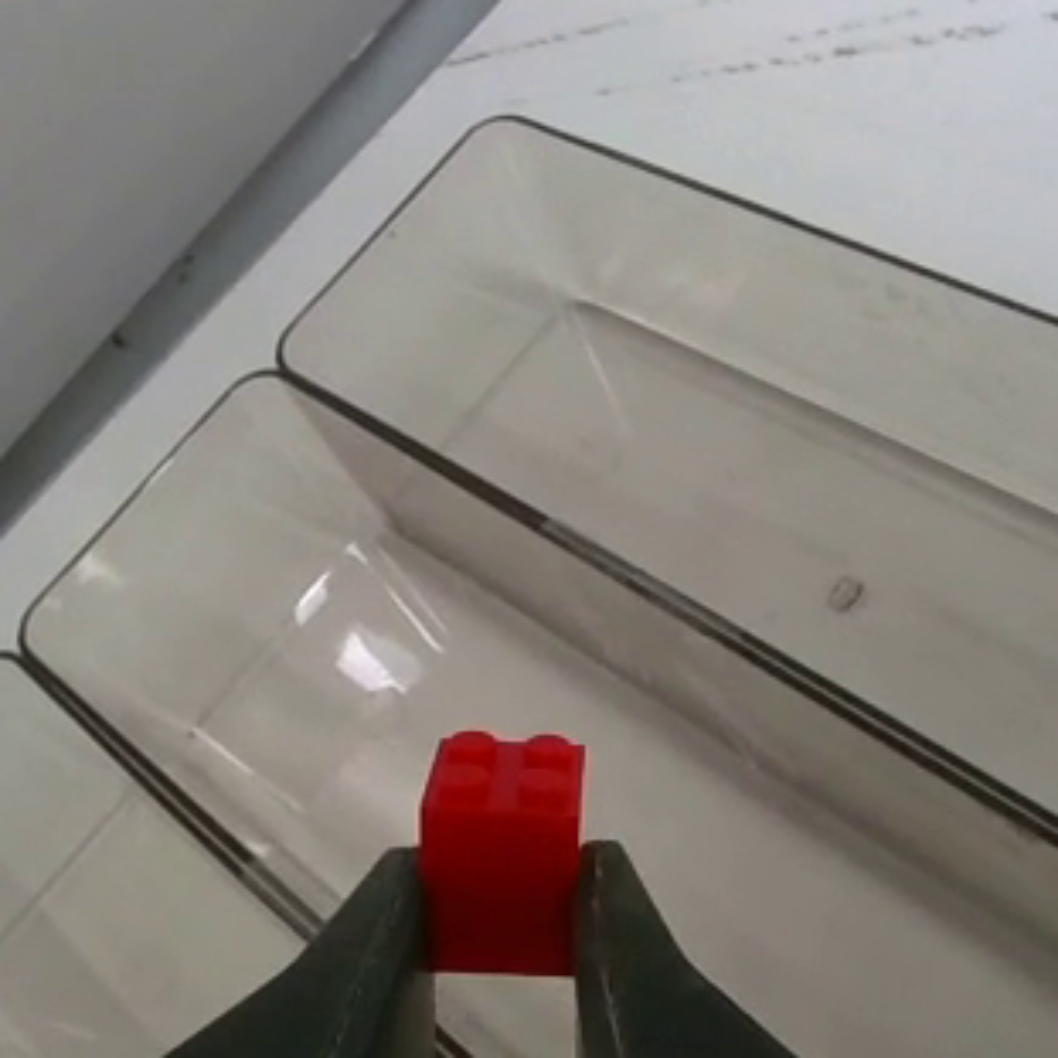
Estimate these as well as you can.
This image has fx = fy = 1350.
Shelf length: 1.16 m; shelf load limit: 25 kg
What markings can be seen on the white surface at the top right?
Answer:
It has broken, dark streaky lines running across it.
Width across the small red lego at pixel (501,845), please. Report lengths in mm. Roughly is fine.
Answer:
16 mm
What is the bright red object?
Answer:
It is a toy building brick with studs on top.
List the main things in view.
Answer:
Red toy brick, gripper fingers, clear plastic bins, white surface
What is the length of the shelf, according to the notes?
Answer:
The shelf is 1.16 m long.
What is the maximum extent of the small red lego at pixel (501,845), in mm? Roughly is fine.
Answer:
25 mm
